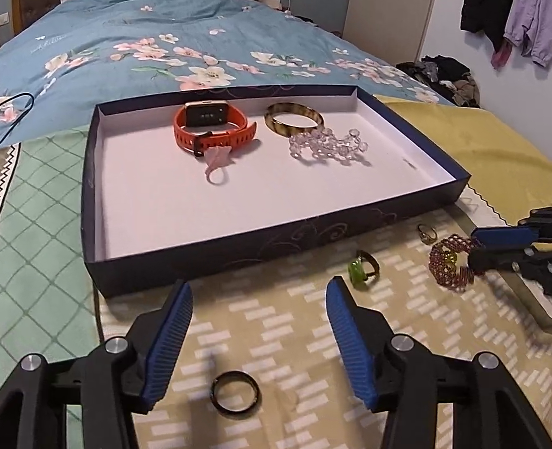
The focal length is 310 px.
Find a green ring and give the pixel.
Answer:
(363, 272)

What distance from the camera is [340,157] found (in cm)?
27.4

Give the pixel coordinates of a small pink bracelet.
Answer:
(216, 163)

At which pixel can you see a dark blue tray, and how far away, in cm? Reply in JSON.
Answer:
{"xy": [276, 242], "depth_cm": 17.0}

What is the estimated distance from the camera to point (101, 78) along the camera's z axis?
440 millimetres

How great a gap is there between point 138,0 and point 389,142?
68.29 inches

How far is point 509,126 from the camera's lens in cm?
126.5

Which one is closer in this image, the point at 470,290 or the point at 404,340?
the point at 404,340

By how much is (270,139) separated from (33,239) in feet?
0.71

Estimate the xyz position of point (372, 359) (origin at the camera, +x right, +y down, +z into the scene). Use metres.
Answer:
(0.026, 0.037, 0.075)

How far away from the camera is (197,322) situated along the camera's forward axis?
148 mm

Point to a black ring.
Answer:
(234, 392)

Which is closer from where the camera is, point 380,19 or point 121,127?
point 121,127

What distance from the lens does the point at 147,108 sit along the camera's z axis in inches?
10.09

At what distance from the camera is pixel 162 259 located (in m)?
0.14

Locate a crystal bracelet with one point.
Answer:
(328, 145)

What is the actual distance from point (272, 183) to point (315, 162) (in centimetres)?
5.1

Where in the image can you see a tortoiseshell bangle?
(294, 119)

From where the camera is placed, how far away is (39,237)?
0.16 m

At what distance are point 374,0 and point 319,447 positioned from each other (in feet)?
8.69

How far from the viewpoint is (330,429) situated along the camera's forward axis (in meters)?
0.12

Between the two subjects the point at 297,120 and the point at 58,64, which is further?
the point at 58,64

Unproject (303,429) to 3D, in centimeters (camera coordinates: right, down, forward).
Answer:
(1.4, 9.3, 11.8)
